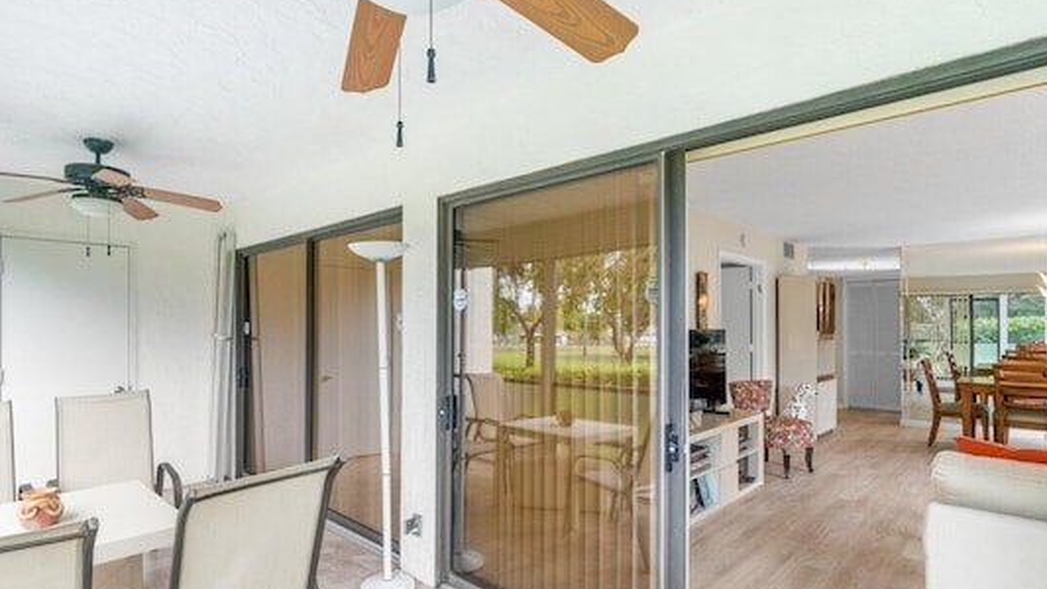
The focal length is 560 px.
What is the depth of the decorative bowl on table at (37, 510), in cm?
208.0
